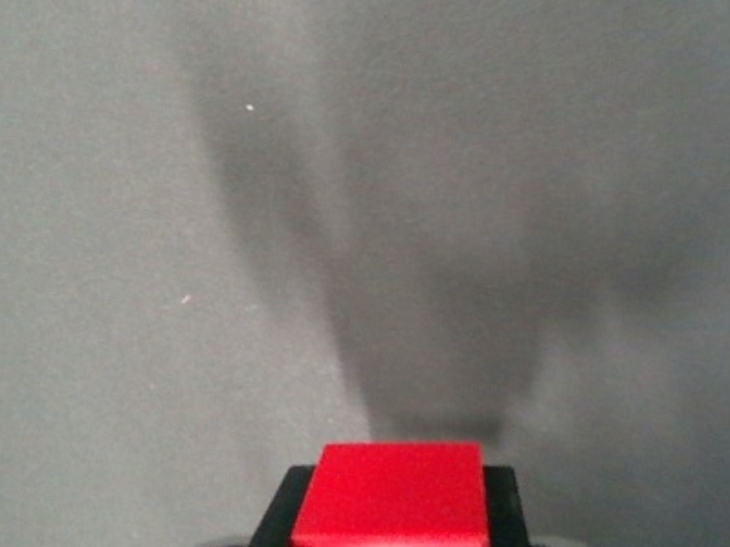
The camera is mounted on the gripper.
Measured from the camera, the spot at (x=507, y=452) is 188 mm away.
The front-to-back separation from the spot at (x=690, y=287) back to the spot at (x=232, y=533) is 35 mm.
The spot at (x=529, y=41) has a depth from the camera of 162 mm.
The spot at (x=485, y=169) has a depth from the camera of 171 mm.
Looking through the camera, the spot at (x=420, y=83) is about 168 mm away.
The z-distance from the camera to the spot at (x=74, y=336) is 197 mm.
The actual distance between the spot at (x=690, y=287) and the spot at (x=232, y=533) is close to 142 mm.
